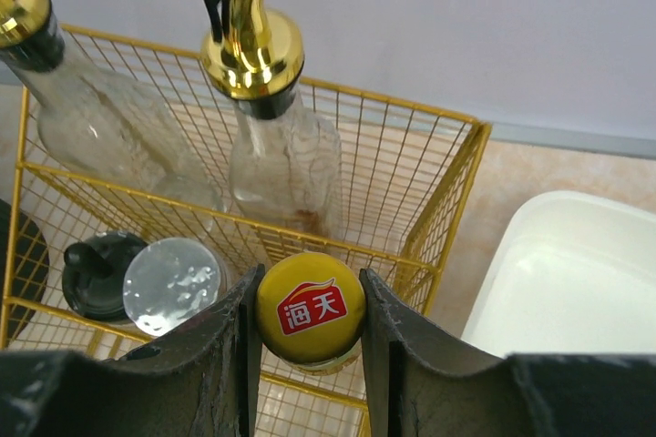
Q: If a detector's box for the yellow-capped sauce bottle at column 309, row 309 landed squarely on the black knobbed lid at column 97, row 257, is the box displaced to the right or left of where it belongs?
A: left
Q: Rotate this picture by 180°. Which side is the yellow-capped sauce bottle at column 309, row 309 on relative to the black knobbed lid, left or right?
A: left
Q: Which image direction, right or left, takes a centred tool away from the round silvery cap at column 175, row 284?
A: right
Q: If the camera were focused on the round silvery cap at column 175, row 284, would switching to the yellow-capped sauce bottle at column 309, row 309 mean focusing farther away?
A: no
